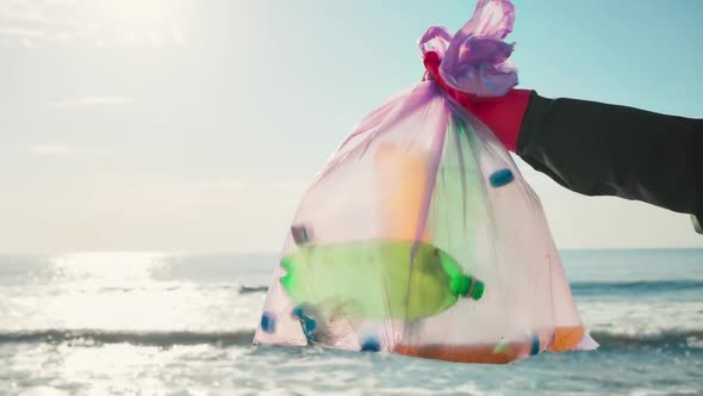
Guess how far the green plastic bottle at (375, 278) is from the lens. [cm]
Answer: around 180.6 cm
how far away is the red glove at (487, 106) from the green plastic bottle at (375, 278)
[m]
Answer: around 0.325 m
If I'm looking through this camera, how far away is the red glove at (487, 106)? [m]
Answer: around 1.706 m
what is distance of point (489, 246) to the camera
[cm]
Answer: around 182.5 cm
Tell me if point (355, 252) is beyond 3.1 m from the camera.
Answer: no
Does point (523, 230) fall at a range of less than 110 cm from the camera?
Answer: no
